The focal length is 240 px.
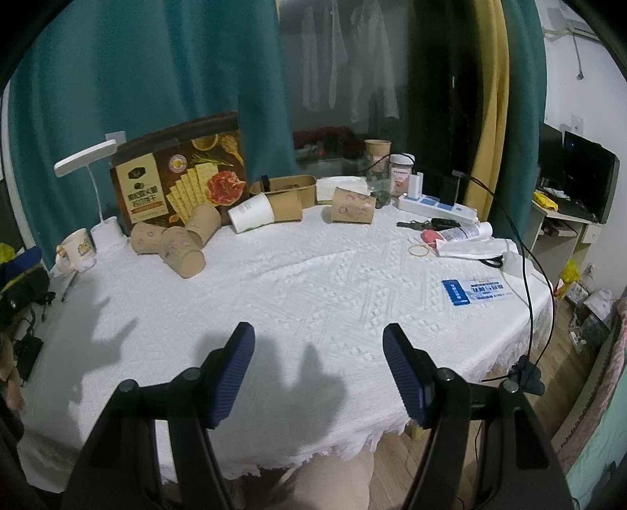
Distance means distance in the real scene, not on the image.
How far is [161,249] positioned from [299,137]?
2.438 ft

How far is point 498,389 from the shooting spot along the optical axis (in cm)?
6.2

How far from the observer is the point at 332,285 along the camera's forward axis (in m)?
0.347

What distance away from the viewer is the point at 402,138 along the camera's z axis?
43.63 inches

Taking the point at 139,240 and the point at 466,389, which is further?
the point at 139,240

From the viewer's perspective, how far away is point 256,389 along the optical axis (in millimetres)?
219

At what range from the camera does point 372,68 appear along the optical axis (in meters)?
0.982

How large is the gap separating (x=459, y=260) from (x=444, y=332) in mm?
170

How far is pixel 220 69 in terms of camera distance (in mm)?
416

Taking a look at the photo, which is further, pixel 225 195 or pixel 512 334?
pixel 225 195

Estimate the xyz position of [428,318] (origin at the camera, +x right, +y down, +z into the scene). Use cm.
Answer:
(14.2, 7.1, 27.9)

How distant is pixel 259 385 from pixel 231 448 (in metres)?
0.077

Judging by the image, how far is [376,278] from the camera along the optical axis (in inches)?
13.83

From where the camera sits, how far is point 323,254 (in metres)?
0.414

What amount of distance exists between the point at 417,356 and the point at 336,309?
22.5 cm

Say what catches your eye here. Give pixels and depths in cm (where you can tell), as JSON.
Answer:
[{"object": "mug", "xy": [75, 247]}, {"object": "white cup", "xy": [251, 214], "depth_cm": 47.7}, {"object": "white-clothed table", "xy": [314, 283], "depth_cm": 35.4}, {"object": "blue-white card", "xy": [476, 292], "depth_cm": 30.3}, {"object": "power strip", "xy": [435, 206], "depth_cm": 49.1}, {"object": "white desk lamp", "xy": [84, 157]}]

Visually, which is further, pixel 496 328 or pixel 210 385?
pixel 496 328

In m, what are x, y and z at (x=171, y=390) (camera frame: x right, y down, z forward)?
(-0.049, 0.043, 0.062)
